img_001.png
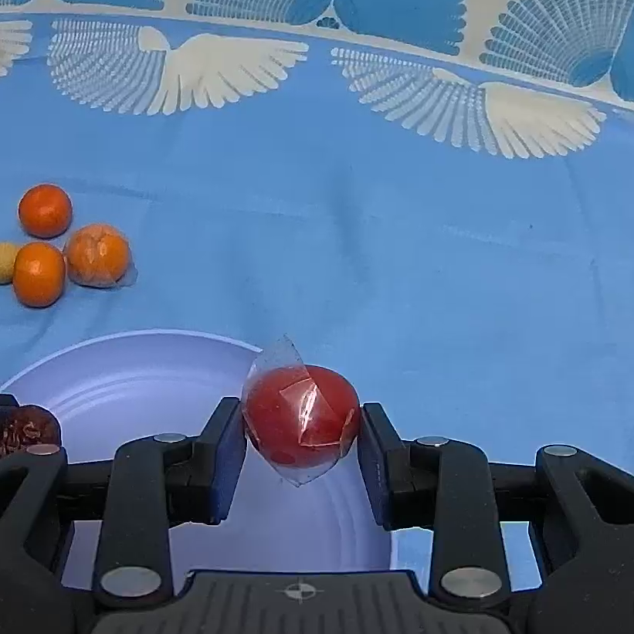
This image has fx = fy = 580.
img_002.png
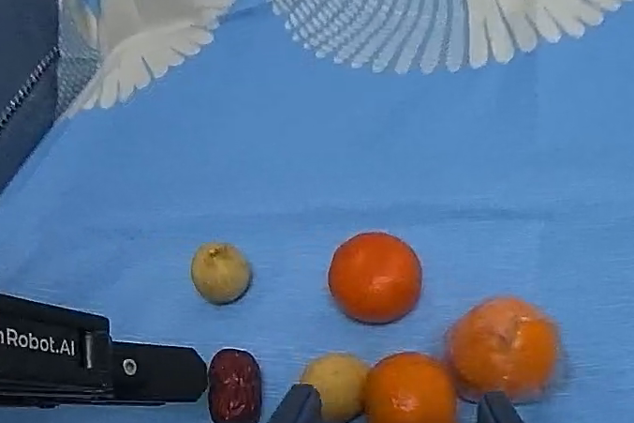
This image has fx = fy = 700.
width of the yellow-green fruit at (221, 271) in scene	2.8 centimeters
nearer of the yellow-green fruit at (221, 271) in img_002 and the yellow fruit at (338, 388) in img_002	The yellow fruit
